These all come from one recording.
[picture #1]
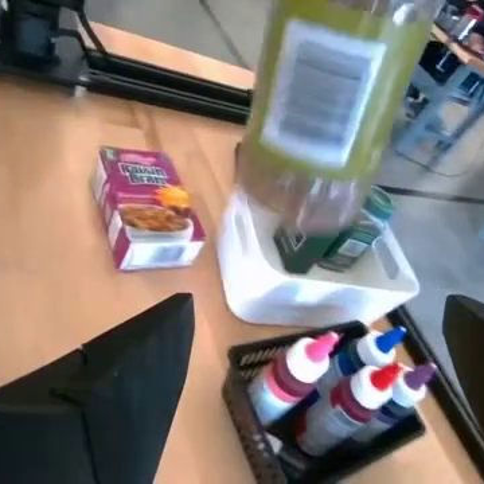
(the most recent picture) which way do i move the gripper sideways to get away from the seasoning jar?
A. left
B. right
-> A
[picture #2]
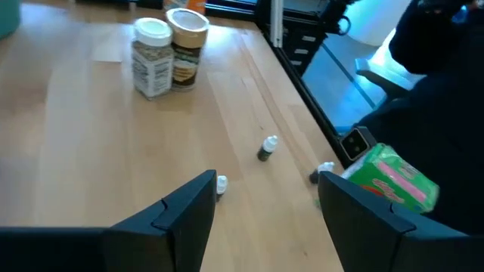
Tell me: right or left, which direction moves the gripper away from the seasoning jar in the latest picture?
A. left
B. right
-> B
